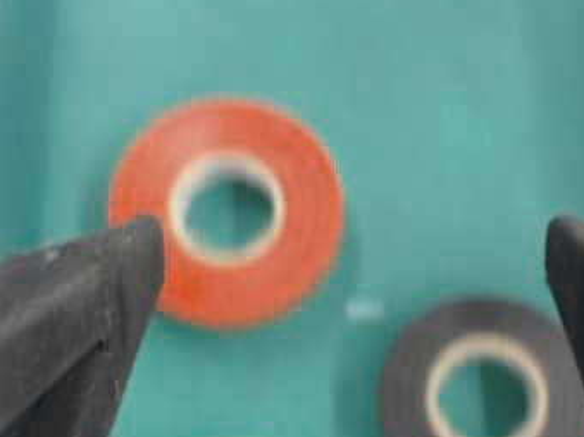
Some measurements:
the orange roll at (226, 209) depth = 14.9 inches
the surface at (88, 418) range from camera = 5.5 inches
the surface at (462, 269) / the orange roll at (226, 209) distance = 3.3 inches
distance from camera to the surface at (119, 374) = 5.9 inches
